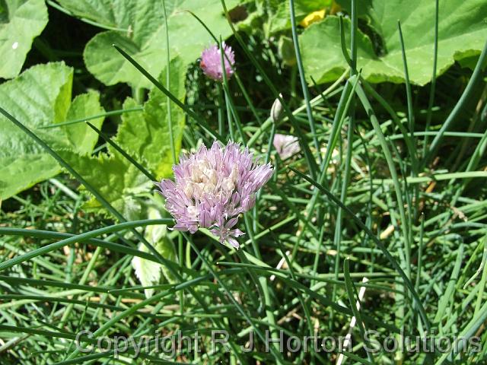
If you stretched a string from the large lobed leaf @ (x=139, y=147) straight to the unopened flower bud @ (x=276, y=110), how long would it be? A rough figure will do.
Close to 4 in.

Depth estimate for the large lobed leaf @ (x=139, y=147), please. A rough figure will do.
About 16 in from the camera.

